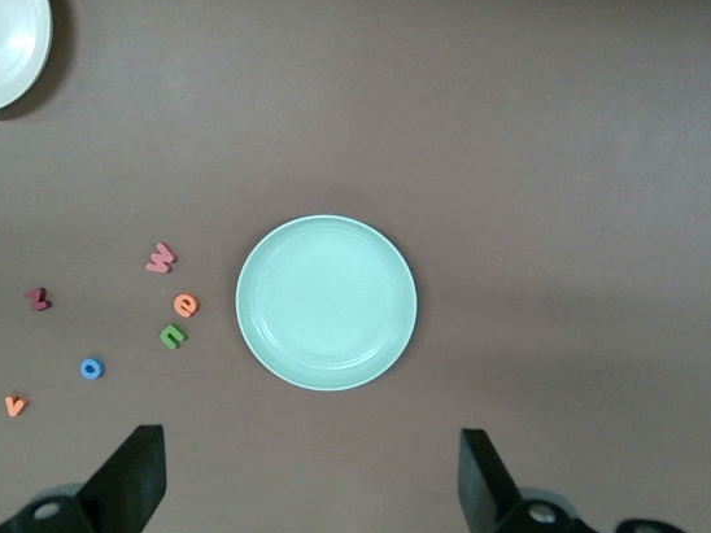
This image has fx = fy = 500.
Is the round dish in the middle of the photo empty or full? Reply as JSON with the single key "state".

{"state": "empty"}

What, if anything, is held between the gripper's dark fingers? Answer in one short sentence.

The gripper isn't holding anything.

What depth does the camera see the green plate located at (327, 304) at, in metres? Just the number.

0.571

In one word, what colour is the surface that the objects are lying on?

Grey

What's the depth to point (91, 362), in metres? Just the number.

0.598

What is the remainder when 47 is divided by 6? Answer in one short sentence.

The remainder is 5.

